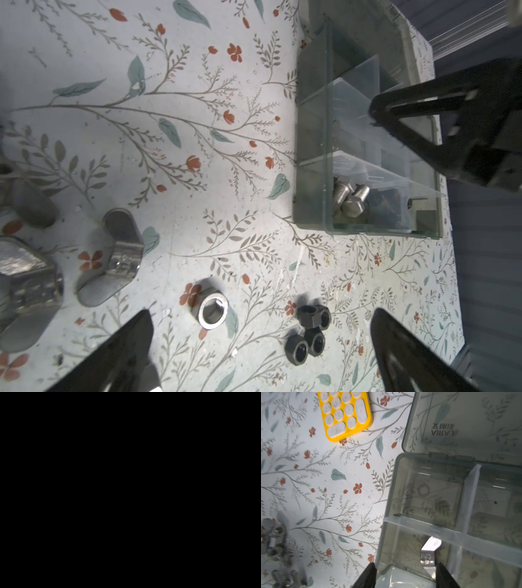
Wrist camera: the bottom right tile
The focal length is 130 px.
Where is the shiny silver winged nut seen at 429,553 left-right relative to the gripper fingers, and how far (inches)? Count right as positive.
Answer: 1.1
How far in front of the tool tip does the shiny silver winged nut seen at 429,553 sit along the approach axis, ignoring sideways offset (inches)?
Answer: 1.5
